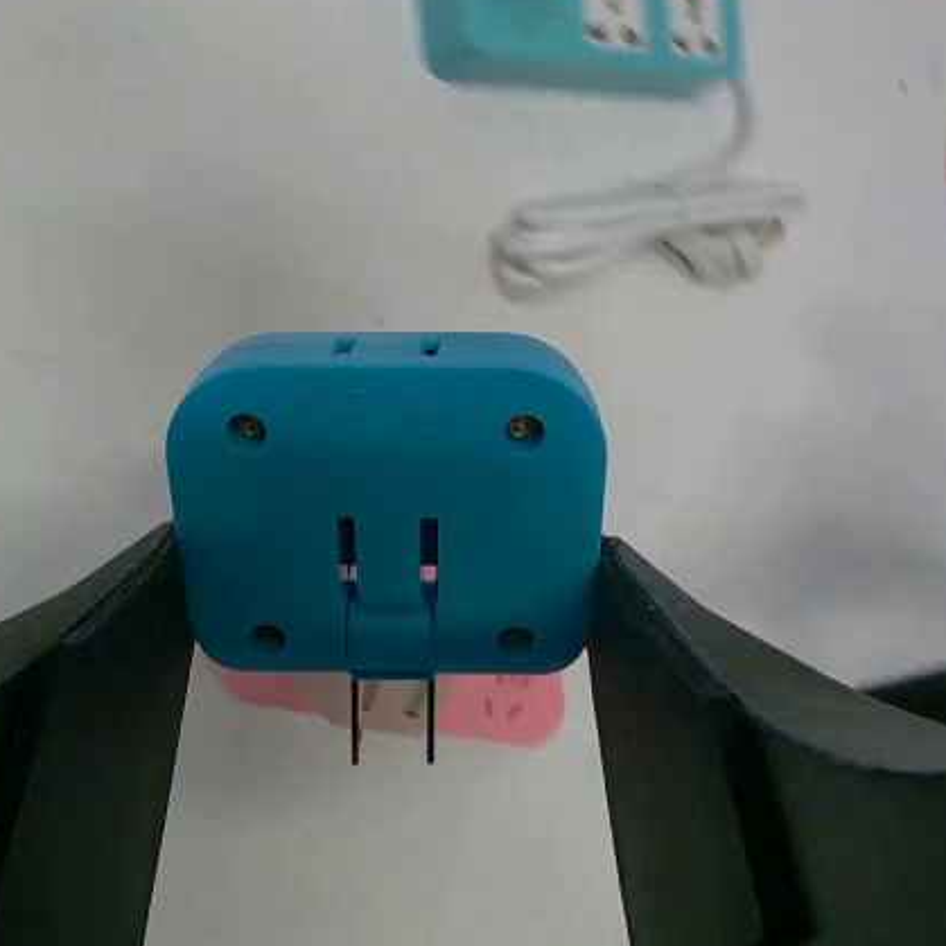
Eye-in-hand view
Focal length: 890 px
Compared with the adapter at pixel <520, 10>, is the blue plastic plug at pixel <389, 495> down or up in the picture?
down
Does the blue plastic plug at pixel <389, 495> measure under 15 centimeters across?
yes
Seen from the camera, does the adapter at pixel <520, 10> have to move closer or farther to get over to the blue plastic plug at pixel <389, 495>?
closer
